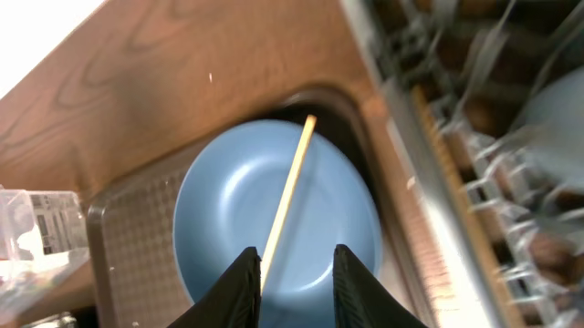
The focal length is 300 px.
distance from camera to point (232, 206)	31 centimetres.
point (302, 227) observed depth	29 centimetres.
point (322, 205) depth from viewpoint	28 centimetres.
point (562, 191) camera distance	19 centimetres.
